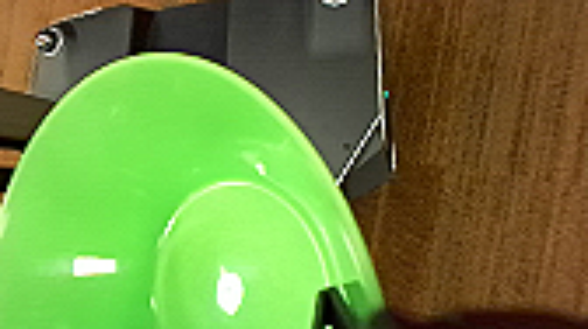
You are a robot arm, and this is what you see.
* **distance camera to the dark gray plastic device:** 43 centimetres
